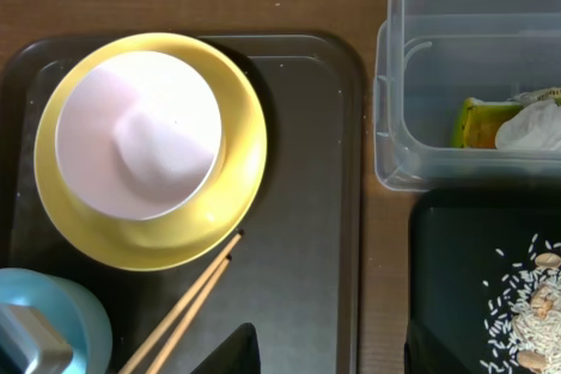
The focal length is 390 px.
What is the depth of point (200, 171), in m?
0.309
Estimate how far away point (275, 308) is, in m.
0.298
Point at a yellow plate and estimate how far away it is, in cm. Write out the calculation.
Pixel: (134, 245)
Edges: (64, 236), (235, 66)
Apparent span = sqrt((235 - 64)^2 + (236 - 66)^2) = 241 px
Physical span ≈ 18.7 cm
Depth = focal length * physical span / apparent span = 390 * 18.7 / 241 = 30.3 cm
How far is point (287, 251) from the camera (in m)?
0.301
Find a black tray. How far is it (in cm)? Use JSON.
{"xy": [286, 290], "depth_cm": 29.9}
